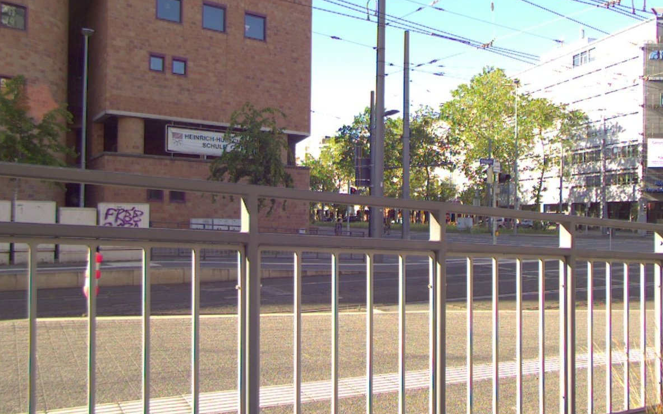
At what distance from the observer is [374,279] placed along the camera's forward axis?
1158cm

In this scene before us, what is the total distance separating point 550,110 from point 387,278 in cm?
5657

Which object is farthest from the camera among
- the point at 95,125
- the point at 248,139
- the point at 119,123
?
the point at 95,125

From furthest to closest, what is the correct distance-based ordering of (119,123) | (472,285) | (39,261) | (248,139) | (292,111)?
(292,111) → (119,123) → (248,139) → (39,261) → (472,285)

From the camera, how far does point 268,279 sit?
11634mm

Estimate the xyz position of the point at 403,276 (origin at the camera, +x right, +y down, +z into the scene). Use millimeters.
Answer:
(1622, 1488, 12353)

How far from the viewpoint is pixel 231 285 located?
35.0ft

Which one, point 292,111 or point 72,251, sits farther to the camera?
point 292,111

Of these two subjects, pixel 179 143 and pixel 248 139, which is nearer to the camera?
pixel 248 139

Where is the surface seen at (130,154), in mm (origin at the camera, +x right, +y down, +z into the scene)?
(-10405, -2603, 28600)

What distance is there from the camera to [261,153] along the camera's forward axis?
26.3m

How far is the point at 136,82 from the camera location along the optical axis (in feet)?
94.3

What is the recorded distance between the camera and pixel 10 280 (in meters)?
9.79

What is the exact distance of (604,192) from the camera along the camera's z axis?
71.3m

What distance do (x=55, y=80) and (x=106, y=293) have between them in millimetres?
22340

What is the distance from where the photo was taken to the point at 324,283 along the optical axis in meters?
10.8

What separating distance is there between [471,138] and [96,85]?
55.1 m

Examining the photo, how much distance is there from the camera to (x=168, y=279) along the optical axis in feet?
36.9

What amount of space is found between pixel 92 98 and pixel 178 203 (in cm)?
724

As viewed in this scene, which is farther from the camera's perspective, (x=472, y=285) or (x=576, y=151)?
(x=576, y=151)

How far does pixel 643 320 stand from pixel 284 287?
20.1 feet

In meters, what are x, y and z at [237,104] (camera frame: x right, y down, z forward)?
(-5.42, -5.72, 31.94)

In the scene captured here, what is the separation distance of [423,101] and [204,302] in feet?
185
